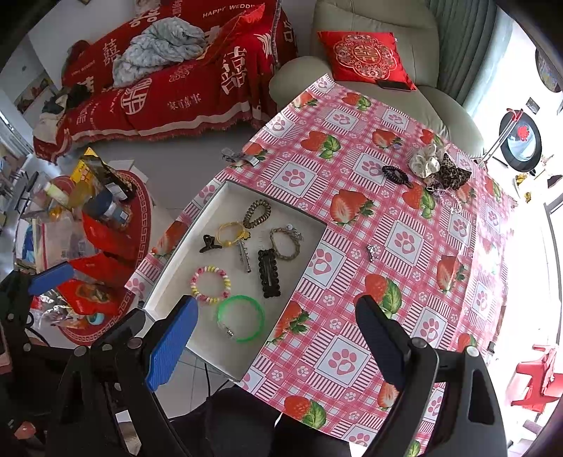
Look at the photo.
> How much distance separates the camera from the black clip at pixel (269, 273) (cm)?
It's about 35.1 cm away.
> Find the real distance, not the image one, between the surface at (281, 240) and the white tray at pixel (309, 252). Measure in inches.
The distance is about 2.1 in.
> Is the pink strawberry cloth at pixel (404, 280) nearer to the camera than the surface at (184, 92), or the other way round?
Closer: the pink strawberry cloth at pixel (404, 280)
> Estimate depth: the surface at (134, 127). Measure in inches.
Its depth is about 42.6 in.
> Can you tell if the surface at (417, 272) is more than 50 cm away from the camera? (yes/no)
No
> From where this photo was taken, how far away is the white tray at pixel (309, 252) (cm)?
I'd estimate 36.6 cm.
